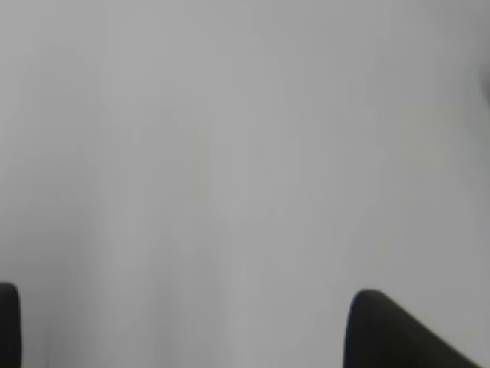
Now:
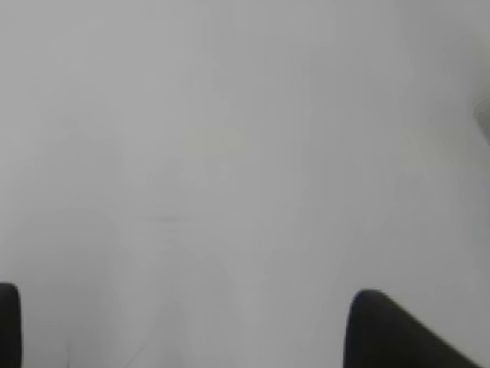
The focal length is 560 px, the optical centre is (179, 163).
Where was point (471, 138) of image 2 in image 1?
[476, 113]
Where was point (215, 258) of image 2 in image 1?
[203, 245]
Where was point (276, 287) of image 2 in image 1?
[266, 277]
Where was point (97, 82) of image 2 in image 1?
[80, 42]
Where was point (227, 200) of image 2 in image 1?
[218, 180]
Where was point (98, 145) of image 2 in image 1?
[81, 116]
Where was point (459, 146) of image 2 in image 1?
[464, 122]
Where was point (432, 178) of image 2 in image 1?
[433, 158]
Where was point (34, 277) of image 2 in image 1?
[13, 264]
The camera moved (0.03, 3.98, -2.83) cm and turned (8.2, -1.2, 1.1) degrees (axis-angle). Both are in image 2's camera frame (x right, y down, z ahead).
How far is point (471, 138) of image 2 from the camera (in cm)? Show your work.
Match in image 1: (476, 113)
Lens distortion: small
Corrected for the turn = (476, 113) rotated by (-8.2, 1.2, -1.1) degrees = (490, 187)
Shift in y = 187 - 138 = 49 px
Pixels from centre = 187 - 163 = 24 px
Depth = (focal length * move down - pixels from centre * move ahead) / shift = (560 * 3.98 - 24 * (-2.83)) / 49 = (2228.8 - (-67.92)) / 49 = 2296.72 / 49 = 46.9 cm
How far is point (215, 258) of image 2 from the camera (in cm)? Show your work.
Match in image 1: (203, 245)
Lens distortion: small
Corrected for the turn = (203, 245) rotated by (-8.2, 1.2, -1.1) degrees = (218, 329)
Shift in y = 329 - 258 = 71 px
Pixels from centre = 329 - 163 = 166 px
Depth = (focal length * move down - pixels from centre * move ahead) / shift = (560 * 3.98 - 166 * (-2.83)) / 71 = (2228.8 - (-469.78)) / 71 = 2698.58 / 71 = 38.0 cm
